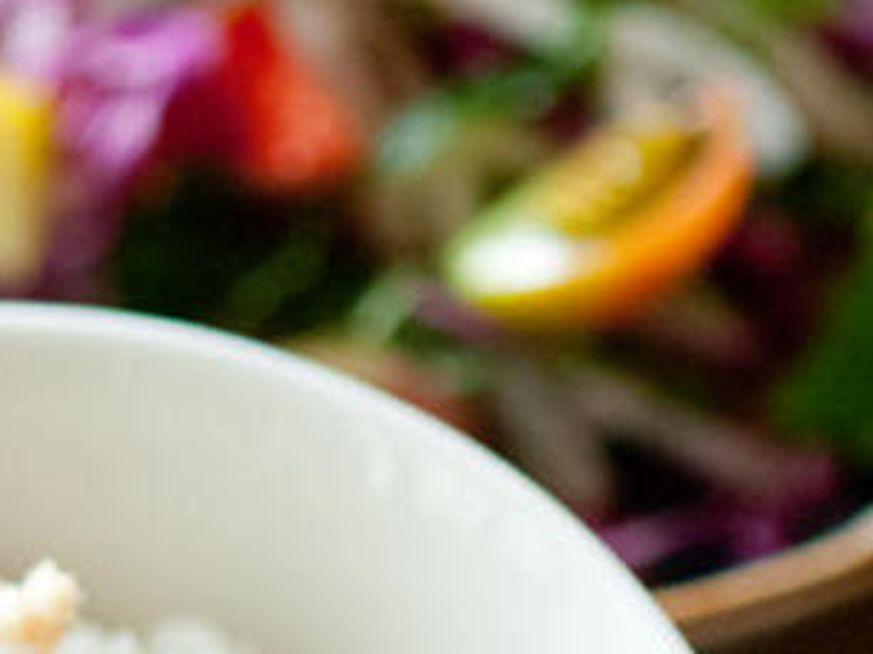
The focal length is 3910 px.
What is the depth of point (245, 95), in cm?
44.7
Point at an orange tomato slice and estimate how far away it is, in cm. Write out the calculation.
Position in the image: (609, 220)
Opposite edges: (464, 299), (746, 140)
Span in pixels = sqrt((746 - 464)**2 + (299 - 140)**2) = 324 px
Real span ~ 3.6 cm
Depth = focal length * real span / span in pixels = 3910 * 3.6 / 324 = 43.4 cm
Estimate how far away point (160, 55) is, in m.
0.446
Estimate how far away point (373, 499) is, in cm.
32.0
